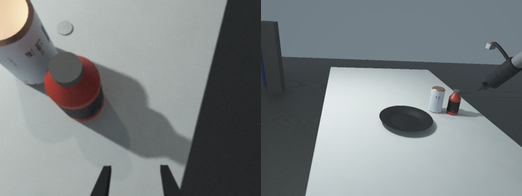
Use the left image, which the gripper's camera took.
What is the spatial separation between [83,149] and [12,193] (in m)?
0.10

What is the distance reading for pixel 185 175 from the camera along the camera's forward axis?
1124mm

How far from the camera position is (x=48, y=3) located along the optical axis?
381mm

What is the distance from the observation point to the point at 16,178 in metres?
0.32

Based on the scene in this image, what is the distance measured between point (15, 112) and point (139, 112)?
16.6cm

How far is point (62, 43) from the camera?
0.37 metres

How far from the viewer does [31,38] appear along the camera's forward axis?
251mm

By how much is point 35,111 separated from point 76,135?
0.215 ft

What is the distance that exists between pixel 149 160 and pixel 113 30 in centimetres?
19.5

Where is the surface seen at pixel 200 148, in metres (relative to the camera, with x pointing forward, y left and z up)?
(1.159, -0.324, -0.236)

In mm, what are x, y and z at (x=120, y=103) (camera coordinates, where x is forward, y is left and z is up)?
(347, 14, -7)

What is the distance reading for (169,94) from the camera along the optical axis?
1.162 ft

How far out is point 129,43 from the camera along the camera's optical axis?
37.1 cm

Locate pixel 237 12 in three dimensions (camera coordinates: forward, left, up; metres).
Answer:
(1.357, -0.584, 0.462)

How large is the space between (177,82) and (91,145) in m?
0.15

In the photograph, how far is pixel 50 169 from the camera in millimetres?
321

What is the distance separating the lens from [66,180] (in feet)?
1.04

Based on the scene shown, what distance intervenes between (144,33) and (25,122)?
0.21 metres
